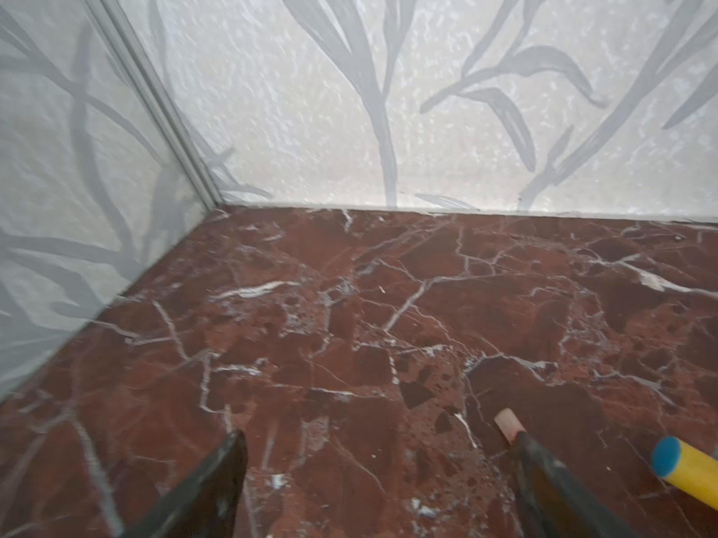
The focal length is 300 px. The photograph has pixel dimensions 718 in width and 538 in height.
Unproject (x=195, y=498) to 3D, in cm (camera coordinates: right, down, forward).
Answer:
(-3.6, 4.7, 6.8)

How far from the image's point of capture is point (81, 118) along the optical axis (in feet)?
1.53

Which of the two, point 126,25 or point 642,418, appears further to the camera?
point 126,25

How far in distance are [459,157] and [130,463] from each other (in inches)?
19.44

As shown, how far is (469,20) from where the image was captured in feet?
1.10

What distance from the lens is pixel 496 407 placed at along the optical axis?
0.800 ft

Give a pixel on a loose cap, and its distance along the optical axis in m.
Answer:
(508, 425), 0.224 m

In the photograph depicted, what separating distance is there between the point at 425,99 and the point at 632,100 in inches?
9.17

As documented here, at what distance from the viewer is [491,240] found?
1.261 ft

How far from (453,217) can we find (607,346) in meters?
0.24

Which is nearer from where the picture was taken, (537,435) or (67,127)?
(537,435)

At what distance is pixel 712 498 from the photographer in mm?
161

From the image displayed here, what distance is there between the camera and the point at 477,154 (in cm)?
41.9

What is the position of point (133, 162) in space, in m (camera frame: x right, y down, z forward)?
(-0.379, -0.169, 0.533)

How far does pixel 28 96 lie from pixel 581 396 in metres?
0.71

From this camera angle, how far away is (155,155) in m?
0.56

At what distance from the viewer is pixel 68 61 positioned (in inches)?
17.67

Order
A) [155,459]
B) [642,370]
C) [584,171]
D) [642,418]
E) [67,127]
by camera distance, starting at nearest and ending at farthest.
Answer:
[642,418]
[642,370]
[155,459]
[584,171]
[67,127]
